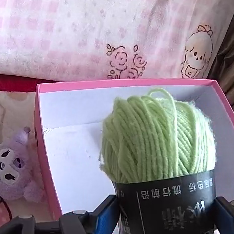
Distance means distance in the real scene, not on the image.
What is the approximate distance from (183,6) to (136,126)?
1.179ft

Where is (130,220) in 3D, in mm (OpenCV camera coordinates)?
(6, 55, 124)

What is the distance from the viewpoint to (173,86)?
369 mm

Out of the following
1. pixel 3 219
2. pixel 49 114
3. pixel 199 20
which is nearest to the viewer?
pixel 3 219

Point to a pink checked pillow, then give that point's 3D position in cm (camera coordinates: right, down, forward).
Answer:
[69, 5], at (-7.5, -16.4, 33.8)

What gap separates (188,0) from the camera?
15.94 inches

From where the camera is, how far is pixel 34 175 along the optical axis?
0.301 meters

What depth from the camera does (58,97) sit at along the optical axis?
30.7cm

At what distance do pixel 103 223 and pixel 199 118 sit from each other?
3.10 inches

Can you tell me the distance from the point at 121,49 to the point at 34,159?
0.725 feet

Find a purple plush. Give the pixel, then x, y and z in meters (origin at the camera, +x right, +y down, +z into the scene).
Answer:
(2, 171), at (-0.144, 0.062, 0.280)

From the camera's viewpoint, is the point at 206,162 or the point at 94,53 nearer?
the point at 206,162

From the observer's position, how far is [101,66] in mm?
409

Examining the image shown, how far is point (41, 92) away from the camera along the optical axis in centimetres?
28.5

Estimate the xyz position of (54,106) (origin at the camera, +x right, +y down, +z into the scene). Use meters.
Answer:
(-0.083, -0.014, 0.324)

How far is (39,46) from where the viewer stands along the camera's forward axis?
342mm

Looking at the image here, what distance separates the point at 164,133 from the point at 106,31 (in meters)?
0.298

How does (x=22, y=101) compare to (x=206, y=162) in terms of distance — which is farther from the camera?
(x=22, y=101)

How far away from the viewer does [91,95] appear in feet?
1.073
